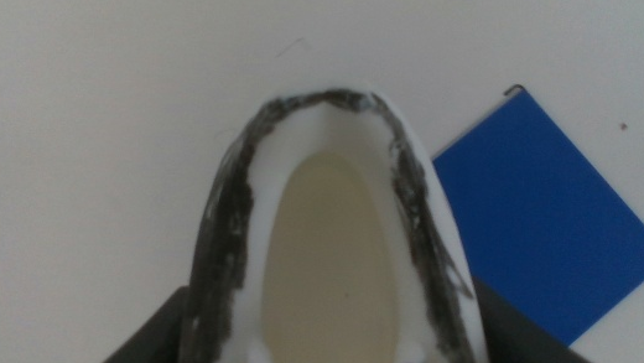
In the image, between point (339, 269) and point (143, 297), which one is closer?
point (339, 269)

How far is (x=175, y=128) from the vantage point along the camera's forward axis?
0.912 ft

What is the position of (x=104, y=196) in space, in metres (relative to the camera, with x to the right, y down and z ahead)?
(-0.103, 0.007, 0.266)

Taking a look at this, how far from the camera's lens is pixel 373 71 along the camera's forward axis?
0.923ft

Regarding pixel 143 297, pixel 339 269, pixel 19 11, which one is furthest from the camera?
pixel 19 11

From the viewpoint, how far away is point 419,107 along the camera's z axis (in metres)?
0.277

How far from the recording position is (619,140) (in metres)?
0.268

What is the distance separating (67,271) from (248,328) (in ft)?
0.660

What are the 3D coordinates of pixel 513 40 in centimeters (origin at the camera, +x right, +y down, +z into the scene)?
(9.5, -7.0, 28.1)

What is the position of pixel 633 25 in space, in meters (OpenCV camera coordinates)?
(0.153, -0.077, 0.279)

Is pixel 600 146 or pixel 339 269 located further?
pixel 600 146

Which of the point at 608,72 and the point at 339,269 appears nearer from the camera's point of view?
the point at 339,269

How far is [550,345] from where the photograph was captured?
0.293 ft

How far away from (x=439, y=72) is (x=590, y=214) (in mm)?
97

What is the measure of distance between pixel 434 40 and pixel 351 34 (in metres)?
0.042

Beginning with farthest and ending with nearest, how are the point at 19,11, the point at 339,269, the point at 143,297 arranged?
1. the point at 19,11
2. the point at 143,297
3. the point at 339,269

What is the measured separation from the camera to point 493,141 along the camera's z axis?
26.7cm

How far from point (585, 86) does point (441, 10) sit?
0.258ft

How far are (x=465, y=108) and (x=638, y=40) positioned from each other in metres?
0.091

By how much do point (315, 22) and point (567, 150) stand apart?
5.41 inches

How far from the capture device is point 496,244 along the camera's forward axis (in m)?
0.259

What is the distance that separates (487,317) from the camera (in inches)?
3.85

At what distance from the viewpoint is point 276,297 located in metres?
0.118
